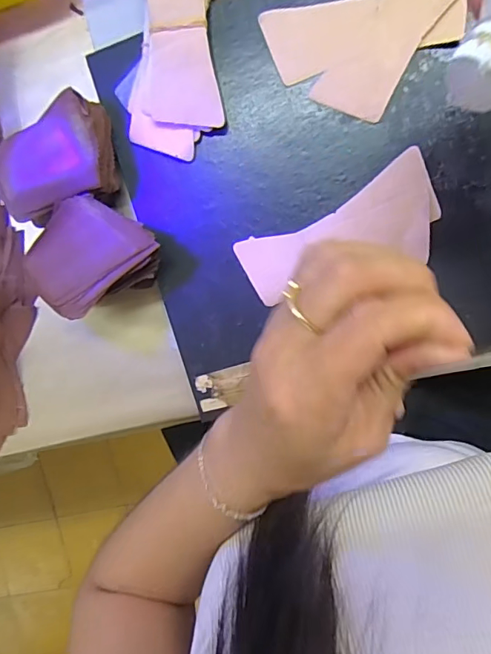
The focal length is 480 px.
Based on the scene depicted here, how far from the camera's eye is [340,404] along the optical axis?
16.4cm

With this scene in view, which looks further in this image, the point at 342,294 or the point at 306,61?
the point at 306,61

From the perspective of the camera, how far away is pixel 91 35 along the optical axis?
1.299 feet

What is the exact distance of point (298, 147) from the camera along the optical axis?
36.8 centimetres

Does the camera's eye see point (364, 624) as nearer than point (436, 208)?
Yes

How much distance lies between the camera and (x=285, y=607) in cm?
20.3

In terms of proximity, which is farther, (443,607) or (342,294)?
(443,607)

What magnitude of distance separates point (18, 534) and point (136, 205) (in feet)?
4.017

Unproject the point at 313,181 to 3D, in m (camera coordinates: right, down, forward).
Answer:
(0.051, -0.111, 0.370)

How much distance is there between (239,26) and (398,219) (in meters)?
0.185

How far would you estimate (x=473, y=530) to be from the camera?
0.225m

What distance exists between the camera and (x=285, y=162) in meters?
0.371

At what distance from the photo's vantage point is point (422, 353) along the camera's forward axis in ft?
0.542

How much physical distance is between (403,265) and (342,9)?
279 millimetres

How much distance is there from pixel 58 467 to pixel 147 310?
3.201 feet

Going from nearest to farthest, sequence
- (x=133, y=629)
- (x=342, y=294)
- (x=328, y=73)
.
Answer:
(x=342, y=294)
(x=133, y=629)
(x=328, y=73)

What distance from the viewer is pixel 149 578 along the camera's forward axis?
30.7 cm

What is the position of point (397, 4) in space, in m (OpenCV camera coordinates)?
(0.106, -0.225, 0.343)

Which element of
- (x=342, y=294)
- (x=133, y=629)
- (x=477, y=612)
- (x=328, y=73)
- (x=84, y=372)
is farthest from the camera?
(x=84, y=372)

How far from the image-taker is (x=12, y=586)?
50.43 inches

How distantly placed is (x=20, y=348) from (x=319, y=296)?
1.171 ft

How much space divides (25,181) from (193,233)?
0.423 feet

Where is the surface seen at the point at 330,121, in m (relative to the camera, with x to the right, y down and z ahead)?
(0.063, -0.152, 0.361)
